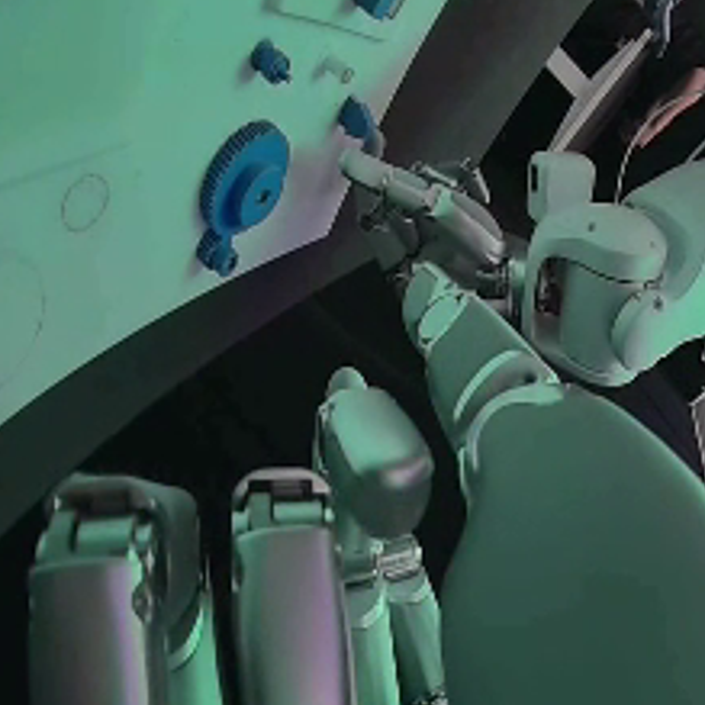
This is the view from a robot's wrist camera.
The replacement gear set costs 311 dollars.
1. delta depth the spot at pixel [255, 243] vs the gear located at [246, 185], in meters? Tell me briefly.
About 0.087m further away.
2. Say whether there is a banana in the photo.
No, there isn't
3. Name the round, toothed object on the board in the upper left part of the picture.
A blue gear
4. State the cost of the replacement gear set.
The replacement gear set costs 311 dollars.
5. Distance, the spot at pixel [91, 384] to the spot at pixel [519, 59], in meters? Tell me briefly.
Estimated: 0.560m.
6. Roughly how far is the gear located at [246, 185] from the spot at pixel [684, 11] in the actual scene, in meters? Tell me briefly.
~1.612m
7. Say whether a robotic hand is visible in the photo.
Yes, it is
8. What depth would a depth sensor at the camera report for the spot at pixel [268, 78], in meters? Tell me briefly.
I'd say 0.209m.
